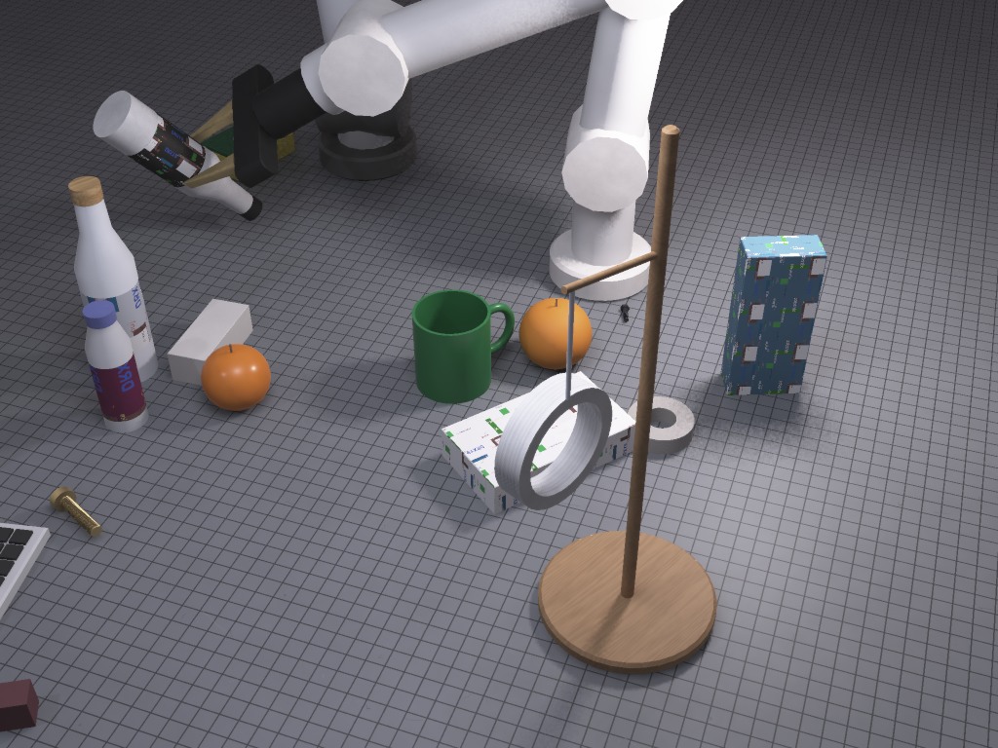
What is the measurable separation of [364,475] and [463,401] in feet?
0.481

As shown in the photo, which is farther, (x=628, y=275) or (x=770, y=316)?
(x=628, y=275)

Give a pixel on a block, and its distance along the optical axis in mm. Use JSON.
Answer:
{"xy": [209, 338], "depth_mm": 1308}

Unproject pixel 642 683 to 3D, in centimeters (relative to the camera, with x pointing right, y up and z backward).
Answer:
(11.9, -25.6, -99.8)

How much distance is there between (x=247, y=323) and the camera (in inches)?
53.58

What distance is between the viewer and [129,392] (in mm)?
1218

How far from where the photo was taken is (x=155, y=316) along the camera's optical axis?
55.22 inches

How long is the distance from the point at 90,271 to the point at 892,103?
3.965 ft

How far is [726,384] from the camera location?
4.224 feet

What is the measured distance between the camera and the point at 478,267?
1479 millimetres

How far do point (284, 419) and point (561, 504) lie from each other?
1.021ft

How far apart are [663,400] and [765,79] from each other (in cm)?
83.7

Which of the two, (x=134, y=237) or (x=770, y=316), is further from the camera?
(x=134, y=237)

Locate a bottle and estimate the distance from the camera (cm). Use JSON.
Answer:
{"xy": [113, 369], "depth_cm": 119.3}

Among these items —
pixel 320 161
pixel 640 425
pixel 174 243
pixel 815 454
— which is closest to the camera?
pixel 640 425

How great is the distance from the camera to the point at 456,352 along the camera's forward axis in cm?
123.5

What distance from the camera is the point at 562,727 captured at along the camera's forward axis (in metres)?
0.966

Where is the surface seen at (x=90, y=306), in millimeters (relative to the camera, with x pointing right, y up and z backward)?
(-398, 66, -1176)

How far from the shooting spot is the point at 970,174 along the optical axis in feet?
5.415
